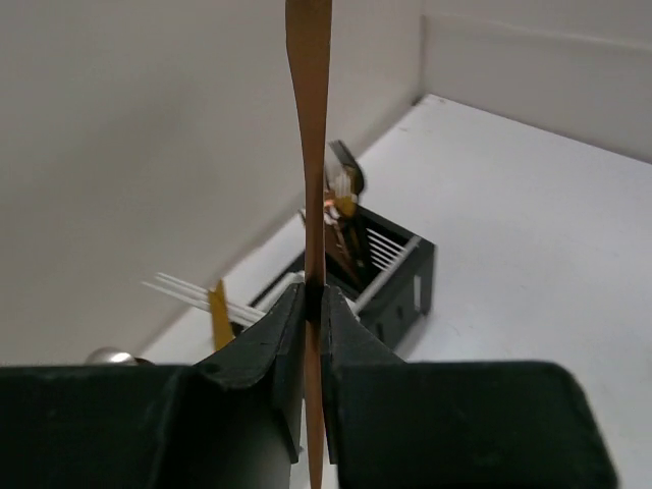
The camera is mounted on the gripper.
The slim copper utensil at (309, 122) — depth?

14 cm.

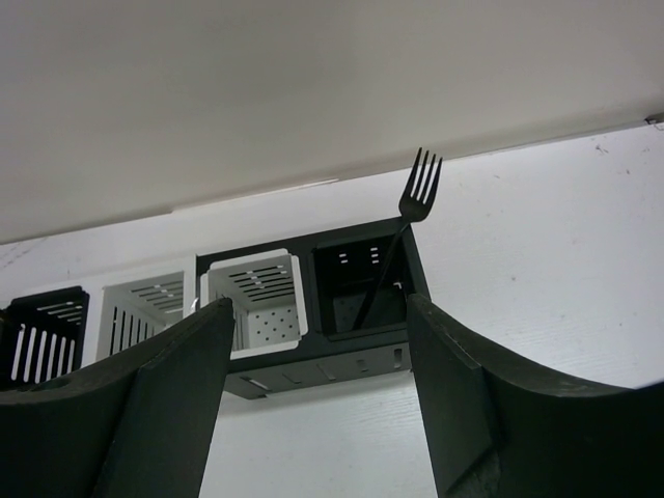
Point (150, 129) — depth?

42 cm.

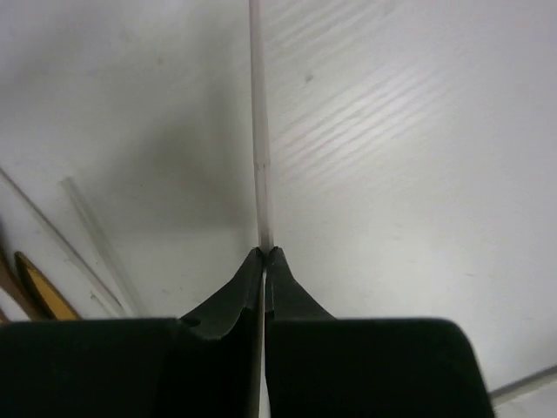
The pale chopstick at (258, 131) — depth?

15 cm.

